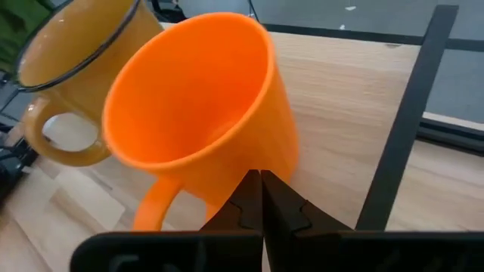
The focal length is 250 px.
Counting only the direction the gripper points, the orange mug at (204, 113) is ahead of the jaw tips by 8cm.
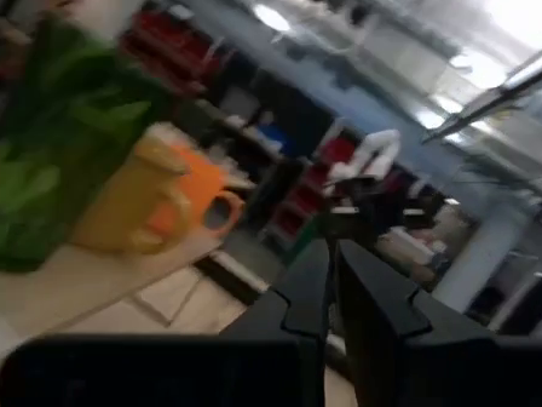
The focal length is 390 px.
Counting only the direction the gripper points, the cups is ahead of the jaw tips by 13cm.
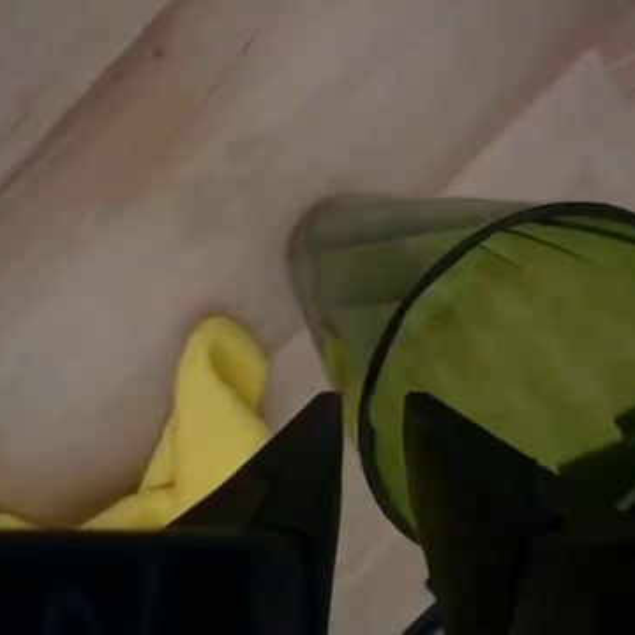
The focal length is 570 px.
Counting only the direction the gripper points, the yellow cloth at (200, 424) is ahead of the jaw tips by 13cm.
